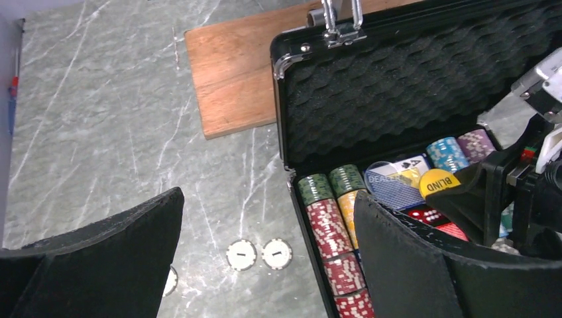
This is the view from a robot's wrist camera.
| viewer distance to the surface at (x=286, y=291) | 36 cm |
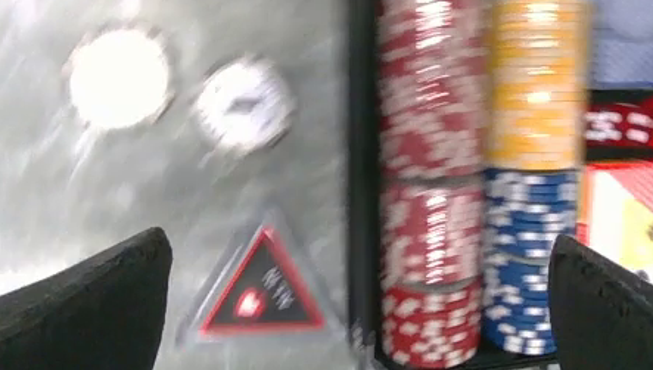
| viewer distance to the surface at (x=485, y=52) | 23 cm |
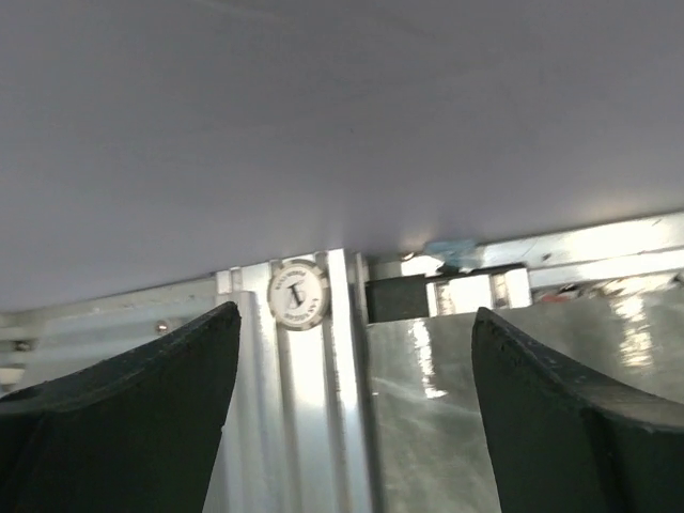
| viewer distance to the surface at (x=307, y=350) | 26 cm |
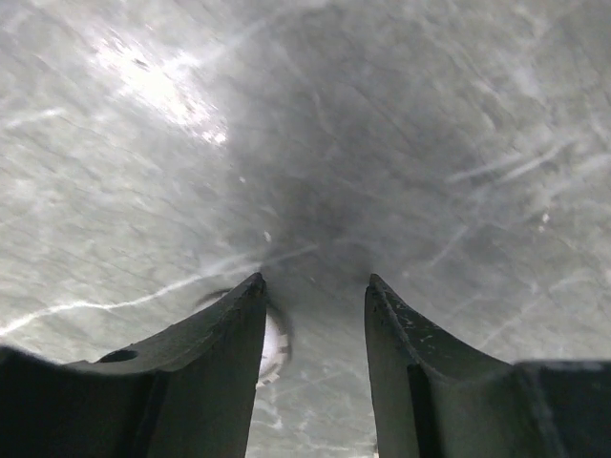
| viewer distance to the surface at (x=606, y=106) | 12 cm |
